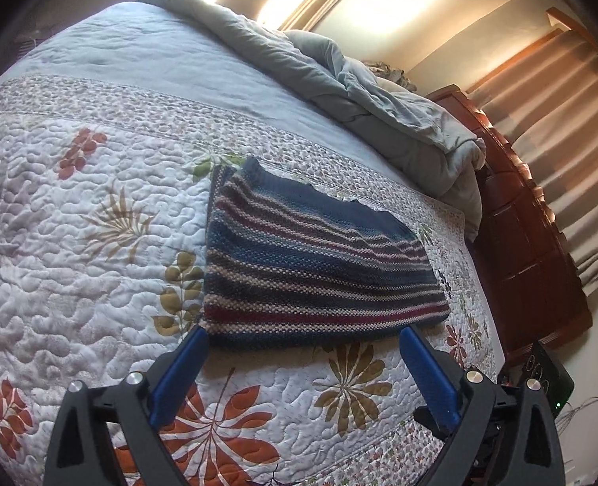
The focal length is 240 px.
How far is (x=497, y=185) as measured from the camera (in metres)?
0.980

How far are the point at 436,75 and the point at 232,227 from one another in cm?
213.9

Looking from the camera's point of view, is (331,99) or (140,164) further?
(331,99)

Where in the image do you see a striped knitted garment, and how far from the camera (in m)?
[312, 273], 0.290 m

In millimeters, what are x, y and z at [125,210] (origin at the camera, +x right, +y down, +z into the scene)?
(-196, -40, 222)

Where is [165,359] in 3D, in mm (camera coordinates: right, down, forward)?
(-59, 50, 85)

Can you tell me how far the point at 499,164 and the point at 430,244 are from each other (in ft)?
3.060

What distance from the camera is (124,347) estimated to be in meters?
0.159

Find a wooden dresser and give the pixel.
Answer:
(529, 246)

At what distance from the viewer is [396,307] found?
1.216 ft

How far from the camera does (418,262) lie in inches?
18.74

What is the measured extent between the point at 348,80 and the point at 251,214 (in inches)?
29.06

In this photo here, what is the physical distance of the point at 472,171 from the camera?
89.9 cm

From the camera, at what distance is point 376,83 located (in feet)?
2.682

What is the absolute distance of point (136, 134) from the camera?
0.283 m

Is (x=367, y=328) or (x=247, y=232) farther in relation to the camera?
(x=367, y=328)

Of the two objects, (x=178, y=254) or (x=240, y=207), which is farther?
(x=240, y=207)

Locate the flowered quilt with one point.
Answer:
(86, 265)

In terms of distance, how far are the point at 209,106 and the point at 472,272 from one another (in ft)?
3.689

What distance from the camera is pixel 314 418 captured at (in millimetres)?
218

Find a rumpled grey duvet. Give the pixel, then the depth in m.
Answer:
[363,91], 0.704 m
